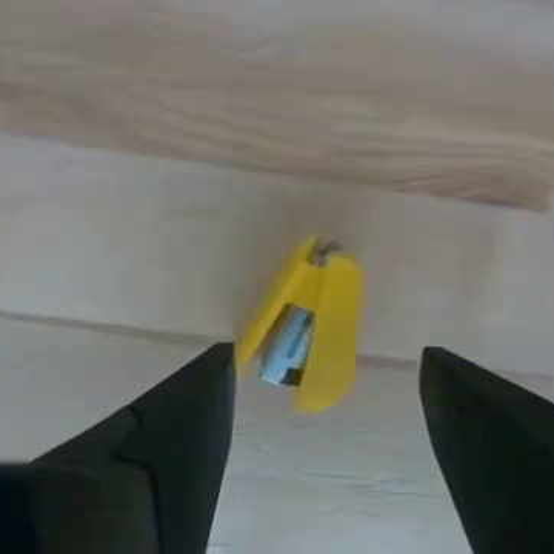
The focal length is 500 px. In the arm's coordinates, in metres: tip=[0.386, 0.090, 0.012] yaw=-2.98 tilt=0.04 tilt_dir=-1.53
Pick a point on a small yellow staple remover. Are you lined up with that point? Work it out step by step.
Small yellow staple remover: at (305, 327)
Where the gripper would land: (327, 343)
Error right in the image ≈ -0.005 m
Error up in the image ≈ 0.004 m
Image right, in the arm's axes = (cos(yaw), sin(yaw)) = (cos(-2.98), sin(-2.98)) = (-0.987, -0.161)
Image up, in the arm's axes = (-sin(yaw), cos(yaw)) = (0.161, -0.987)
Move = error right * image right + error up * image up = -0.005 * (-0.987, -0.161) + 0.004 * (0.161, -0.987) = (0.006, -0.003) m
New position = tip + move = (0.386, 0.090) + (0.006, -0.003) = (0.392, 0.087) m
Distance to move = sqrt(0.006^2 + (-0.003)^2) = 0.007 m
Lined up (within 0.02 m)? 0.007 < 0.02, so yes
